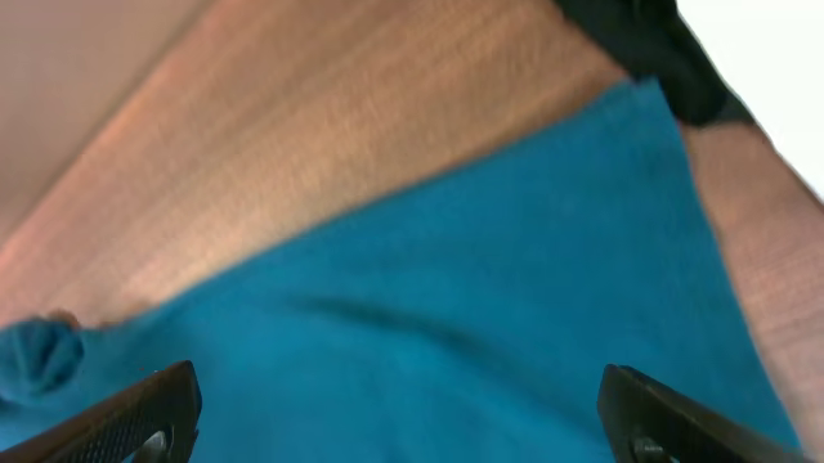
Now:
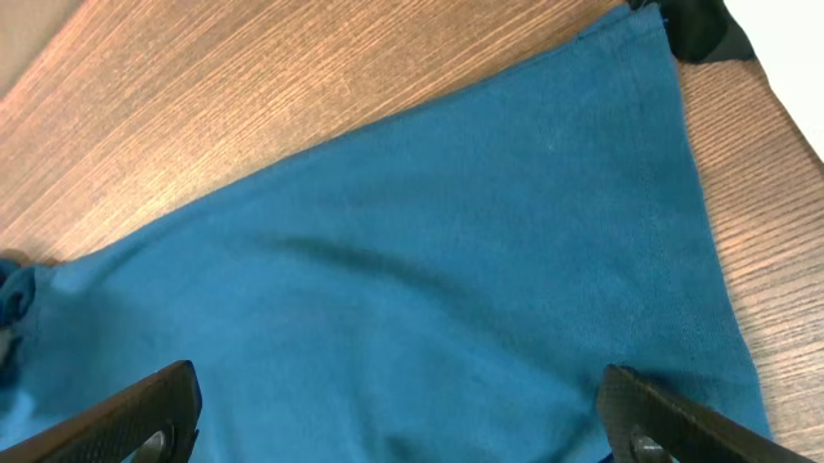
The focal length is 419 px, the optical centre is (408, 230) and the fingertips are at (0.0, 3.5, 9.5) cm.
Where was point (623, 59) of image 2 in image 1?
[629, 127]
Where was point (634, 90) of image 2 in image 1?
[642, 155]
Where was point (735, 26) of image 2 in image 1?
[732, 97]
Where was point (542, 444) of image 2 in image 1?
out of view
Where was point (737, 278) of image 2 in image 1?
[763, 333]
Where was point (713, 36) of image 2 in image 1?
[713, 103]
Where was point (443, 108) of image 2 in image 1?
[462, 176]
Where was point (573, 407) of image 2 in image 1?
[603, 461]
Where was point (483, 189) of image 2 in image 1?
[503, 251]
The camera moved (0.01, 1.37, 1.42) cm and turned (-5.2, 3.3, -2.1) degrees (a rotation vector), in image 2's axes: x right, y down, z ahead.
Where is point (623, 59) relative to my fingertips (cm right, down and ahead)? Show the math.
In image 1: (629, 127)
Lens distortion: small
Corrected for the turn = (629, 127) rotated by (5.2, -3.3, 2.1) degrees = (608, 97)
Parallax in y = 97 − 59 = 38 px
Pixels from centre = 97 − 230 = -133 px
Depth = (focal length × move down − pixels from centre × move ahead) / parallax = (419 × 1.37 − (-133) × 1.42) / 38 = (574.03 − (-188.86)) / 38 = 762.89 / 38 = 20.1 cm
Right of the camera ≈ 10.5 cm
Down from the camera ≈ -8.3 cm
Offset = (right, down, depth) − fingertips = (10.5, -8.3, 20.1) − (0.0, 3.5, 9.5) = (10.5, -11.8, 10.6) cm
If I closed now, would that point be between the fingertips? no
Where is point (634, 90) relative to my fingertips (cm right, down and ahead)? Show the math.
In image 1: (642, 155)
Lens distortion: small
Corrected for the turn = (642, 155) rotated by (5.2, -3.3, 2.1) degrees = (619, 126)
Parallax in y = 126 − 90 = 36 px
Pixels from centre = 126 − 230 = -104 px
Depth = (focal length × move down − pixels from centre × move ahead) / parallax = (419 × 1.37 − (-104) × 1.42) / 36 = (574.03 − (-147.68)) / 36 = 721.71 / 36 = 20.0 cm
Right of the camera ≈ 10.9 cm
Down from the camera ≈ -6.8 cm
Offset = (right, down, depth) − fingertips = (10.9, -6.8, 20.0) − (0.0, 3.5, 9.5) = (10.9, -10.3, 10.5) cm
If I closed now, would that point be between the fingertips? no
